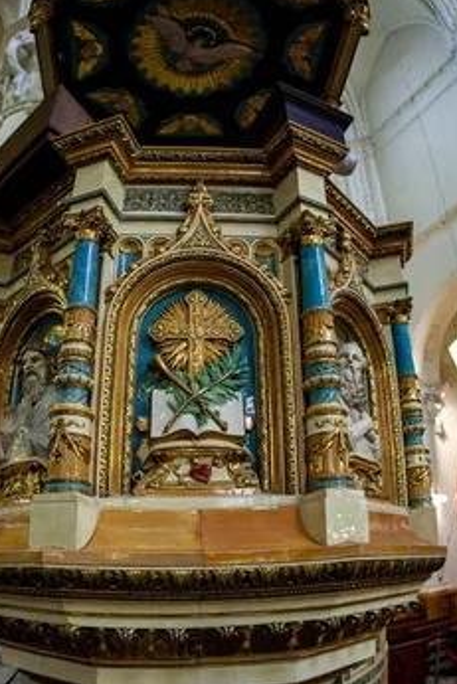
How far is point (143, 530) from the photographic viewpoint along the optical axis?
2.02 meters

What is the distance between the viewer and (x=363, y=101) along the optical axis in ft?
41.4

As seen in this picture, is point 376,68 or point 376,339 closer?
point 376,339

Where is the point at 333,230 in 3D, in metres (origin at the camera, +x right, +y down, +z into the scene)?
(0.49, -0.52, 2.72)

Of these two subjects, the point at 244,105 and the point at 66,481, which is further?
the point at 244,105

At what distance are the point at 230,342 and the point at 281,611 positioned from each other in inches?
42.4

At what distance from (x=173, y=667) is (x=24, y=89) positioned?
206 inches

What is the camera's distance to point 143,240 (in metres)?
2.64

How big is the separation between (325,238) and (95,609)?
181cm

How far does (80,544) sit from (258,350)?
107 cm

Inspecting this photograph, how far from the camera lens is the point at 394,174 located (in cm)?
1175

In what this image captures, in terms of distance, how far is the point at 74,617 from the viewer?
183 cm

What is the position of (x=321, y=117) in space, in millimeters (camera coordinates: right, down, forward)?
(453, -1105, 2870)

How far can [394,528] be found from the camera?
2.62 m

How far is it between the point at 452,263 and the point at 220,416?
366 inches

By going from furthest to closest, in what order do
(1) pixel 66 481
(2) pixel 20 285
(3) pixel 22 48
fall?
(3) pixel 22 48 → (2) pixel 20 285 → (1) pixel 66 481

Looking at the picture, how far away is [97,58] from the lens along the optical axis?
3116mm

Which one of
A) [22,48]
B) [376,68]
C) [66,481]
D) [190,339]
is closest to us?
[66,481]

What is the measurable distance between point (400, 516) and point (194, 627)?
4.43 feet

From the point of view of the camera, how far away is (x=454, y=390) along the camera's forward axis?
557 inches

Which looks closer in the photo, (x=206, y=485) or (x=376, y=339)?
(x=206, y=485)

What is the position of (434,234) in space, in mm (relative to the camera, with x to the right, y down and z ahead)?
(3781, -1985, 10879)

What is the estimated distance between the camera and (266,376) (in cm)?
243
